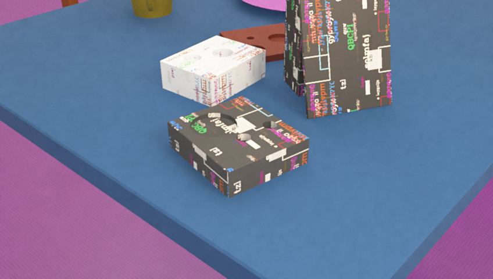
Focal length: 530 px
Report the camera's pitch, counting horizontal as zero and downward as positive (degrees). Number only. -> 32
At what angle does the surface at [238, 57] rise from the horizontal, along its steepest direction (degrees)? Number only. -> 0
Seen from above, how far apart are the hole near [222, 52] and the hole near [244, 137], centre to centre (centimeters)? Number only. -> 18.8
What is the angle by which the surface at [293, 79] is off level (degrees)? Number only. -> 90
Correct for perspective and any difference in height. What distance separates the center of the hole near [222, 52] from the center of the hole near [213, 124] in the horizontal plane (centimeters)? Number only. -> 16.2
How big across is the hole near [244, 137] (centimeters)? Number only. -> 1.5
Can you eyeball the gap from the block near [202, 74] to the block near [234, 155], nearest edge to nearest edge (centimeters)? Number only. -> 4.3
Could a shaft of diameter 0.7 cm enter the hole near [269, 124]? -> yes
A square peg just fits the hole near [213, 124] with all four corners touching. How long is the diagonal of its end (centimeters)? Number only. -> 4.7
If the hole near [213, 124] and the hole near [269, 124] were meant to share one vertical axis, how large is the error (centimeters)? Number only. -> 5.6
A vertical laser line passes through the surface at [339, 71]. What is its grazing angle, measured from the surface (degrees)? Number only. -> 17
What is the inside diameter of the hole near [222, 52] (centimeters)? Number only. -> 2.7
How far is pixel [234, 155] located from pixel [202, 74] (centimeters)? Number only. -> 16.1
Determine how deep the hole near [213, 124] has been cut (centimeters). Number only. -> 0.5
